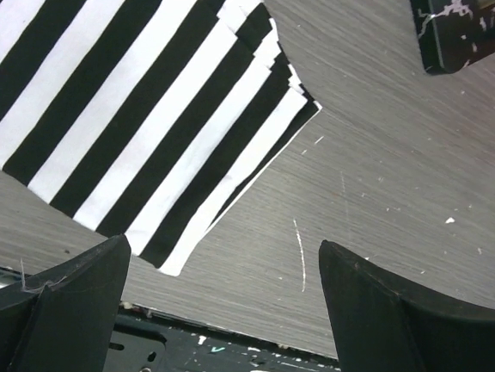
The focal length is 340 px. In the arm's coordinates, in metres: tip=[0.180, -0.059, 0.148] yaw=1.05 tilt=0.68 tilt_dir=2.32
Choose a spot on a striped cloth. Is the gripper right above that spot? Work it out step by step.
Striped cloth: at (137, 111)
Where the gripper would land: (187, 190)
Offset right in the image ≈ -0.036 m
Offset up in the image ≈ 0.060 m
Image right, in the arm's axes = (cos(yaw), sin(yaw)) = (cos(1.05), sin(1.05)) = (0.498, 0.867)
Image up, in the arm's axes = (-sin(yaw), cos(yaw)) = (-0.867, 0.498)
Move = offset right × image right + offset up × image up = -0.036 × (0.498, 0.867) + 0.060 × (-0.867, 0.498) = (-0.070, -0.001) m
Goal = tip + move = (0.180, -0.059) + (-0.070, -0.001) = (0.110, -0.060) m
Length of the move = √((-0.070)² + (-0.001)²) = 0.070 m
Lined up (within 0.02 m)? 0.070 ≥ 0.02, so no
